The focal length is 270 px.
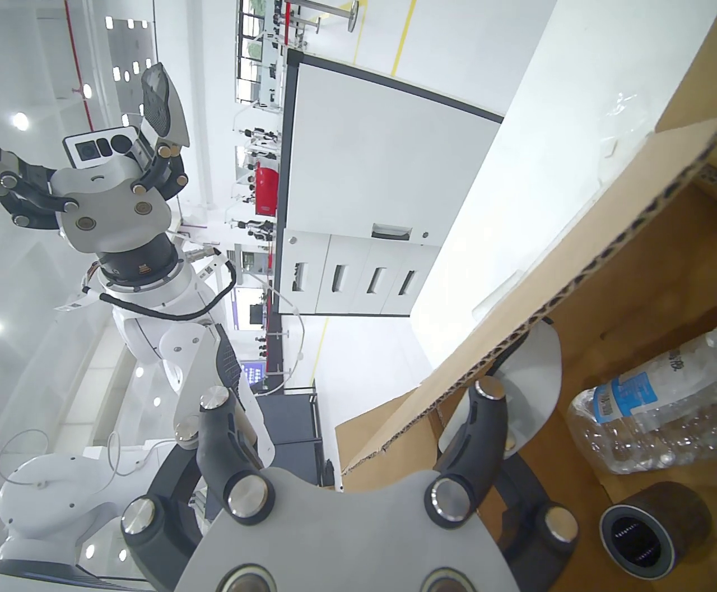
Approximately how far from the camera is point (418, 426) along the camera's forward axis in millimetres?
253

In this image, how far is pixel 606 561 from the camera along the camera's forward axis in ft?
0.630

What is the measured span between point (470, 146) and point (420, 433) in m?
0.681

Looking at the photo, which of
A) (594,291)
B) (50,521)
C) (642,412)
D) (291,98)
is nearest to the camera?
(642,412)

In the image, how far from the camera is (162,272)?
0.817ft

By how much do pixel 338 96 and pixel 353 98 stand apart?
0.031 meters

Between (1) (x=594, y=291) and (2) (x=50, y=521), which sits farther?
(2) (x=50, y=521)

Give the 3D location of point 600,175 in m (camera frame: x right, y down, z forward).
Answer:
(0.259, -0.134, 0.257)

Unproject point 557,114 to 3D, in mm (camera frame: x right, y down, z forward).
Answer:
(250, -229, 298)

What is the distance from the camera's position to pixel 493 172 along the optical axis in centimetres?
38.8

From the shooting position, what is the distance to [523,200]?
343mm

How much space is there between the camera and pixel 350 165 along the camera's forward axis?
0.627m

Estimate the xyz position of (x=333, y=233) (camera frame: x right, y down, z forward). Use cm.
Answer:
(-4.2, -19.0, 74.4)

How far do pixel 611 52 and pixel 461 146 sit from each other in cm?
42.2

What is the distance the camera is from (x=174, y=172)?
204 millimetres

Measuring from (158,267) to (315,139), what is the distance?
1.550 feet

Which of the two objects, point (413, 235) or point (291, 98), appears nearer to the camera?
point (291, 98)

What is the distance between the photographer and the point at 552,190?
1.006ft

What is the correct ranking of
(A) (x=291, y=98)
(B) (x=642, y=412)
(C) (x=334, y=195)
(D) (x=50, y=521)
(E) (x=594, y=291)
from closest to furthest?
(B) (x=642, y=412)
(E) (x=594, y=291)
(D) (x=50, y=521)
(A) (x=291, y=98)
(C) (x=334, y=195)

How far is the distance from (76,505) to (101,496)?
0.030 meters

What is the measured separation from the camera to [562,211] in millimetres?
297

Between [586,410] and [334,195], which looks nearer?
[586,410]

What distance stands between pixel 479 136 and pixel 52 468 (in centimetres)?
99.7
